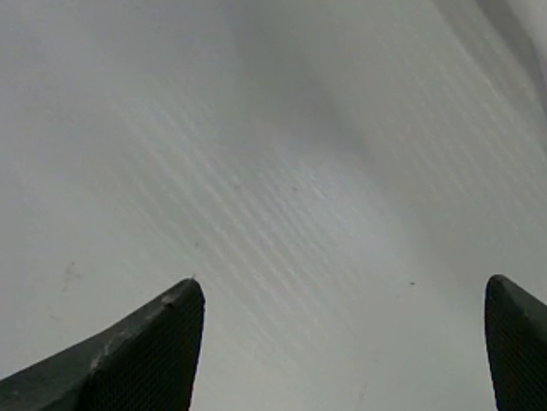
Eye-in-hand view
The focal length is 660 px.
Between the surface at 164,162 and the surface at 391,302, the distance is 9.1 centimetres.
From the lens, the surface at 172,184 is about 22.2 centimetres away.
In camera coordinates, the surface at 164,162 has a depth of 21.9 centimetres.
The segment joining the surface at 172,184 and the surface at 472,149 has a length of 9.8 centimetres.
Seen from the camera, the surface at 472,149 lies at a depth of 20.0 centimetres.
Looking at the surface at 86,401 and the surface at 191,293, what sits nearer the lens is the surface at 86,401.
The estimated depth of the surface at 391,302 from the camera is 23.0 centimetres.
